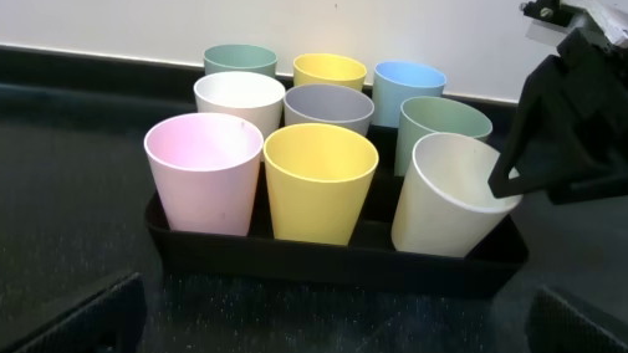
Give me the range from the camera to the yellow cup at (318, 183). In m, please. about 0.237 m
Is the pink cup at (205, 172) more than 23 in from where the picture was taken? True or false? false
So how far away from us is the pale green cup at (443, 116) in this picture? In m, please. about 0.362 m
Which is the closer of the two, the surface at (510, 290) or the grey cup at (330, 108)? the surface at (510, 290)
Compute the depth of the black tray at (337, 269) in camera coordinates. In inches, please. about 10.7 in
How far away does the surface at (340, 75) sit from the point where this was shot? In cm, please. about 42.7 cm
